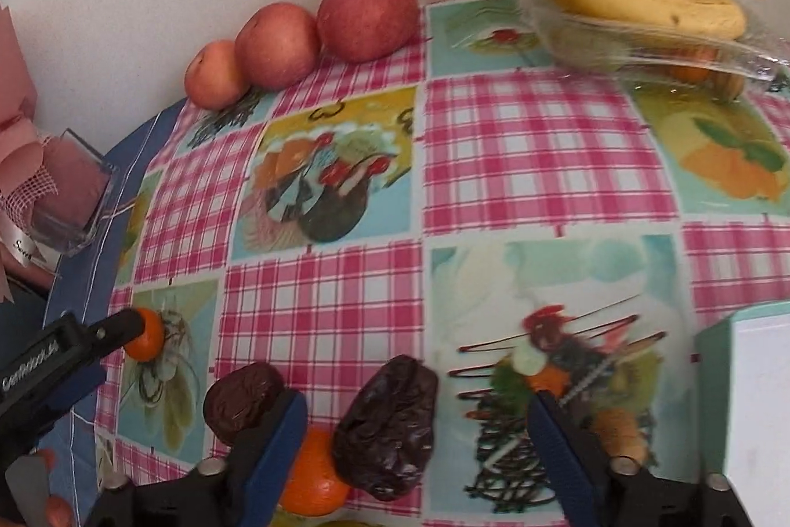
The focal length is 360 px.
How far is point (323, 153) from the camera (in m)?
0.198
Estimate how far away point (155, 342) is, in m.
0.186
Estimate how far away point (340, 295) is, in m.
0.169
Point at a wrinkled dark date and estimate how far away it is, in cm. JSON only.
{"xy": [385, 438], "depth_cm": 11.8}
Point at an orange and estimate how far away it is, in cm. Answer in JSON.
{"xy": [147, 346], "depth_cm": 18.1}
